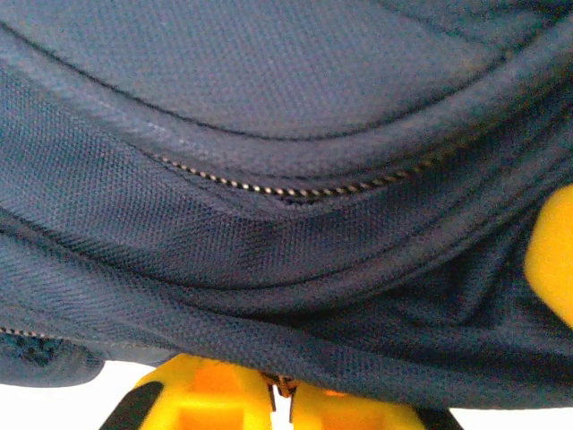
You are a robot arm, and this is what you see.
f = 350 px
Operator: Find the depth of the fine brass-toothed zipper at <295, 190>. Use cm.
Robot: about 6.2 cm
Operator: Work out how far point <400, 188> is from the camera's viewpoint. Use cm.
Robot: about 7.0 cm
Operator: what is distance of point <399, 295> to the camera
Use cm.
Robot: about 8.0 cm
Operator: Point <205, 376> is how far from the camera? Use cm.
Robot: about 6.7 cm
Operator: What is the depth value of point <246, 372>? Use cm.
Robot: about 6.8 cm
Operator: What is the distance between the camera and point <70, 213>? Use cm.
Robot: about 6.7 cm
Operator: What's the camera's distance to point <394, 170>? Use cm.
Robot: about 6.5 cm
